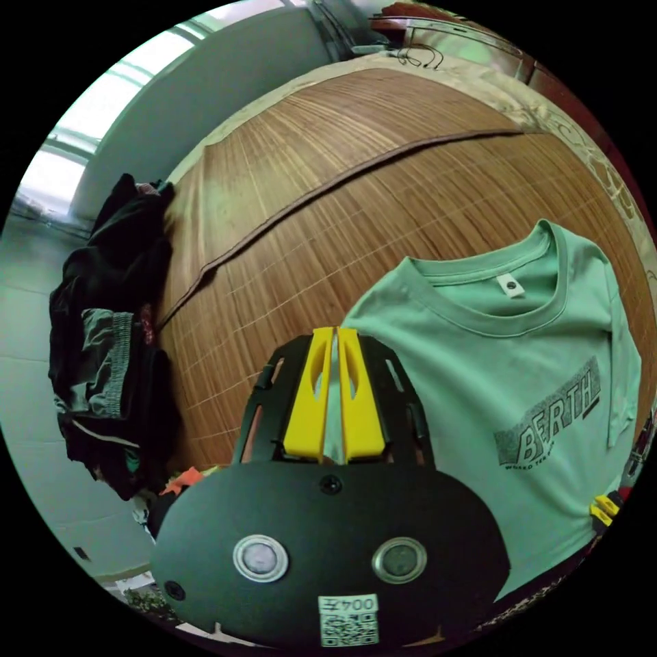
Relative to the camera, is the surface at (302,413) farther off than the surface at (382,500)?
=> yep
Quick one: depth of the surface at (254,374) in centimetres?
=> 23 centimeters
Checking: how far is the surface at (334,479) from my camera right now in centimetres?
=> 5 centimeters
How far is the surface at (280,502) from me, looking through this camera in centimetres?
=> 4 centimeters
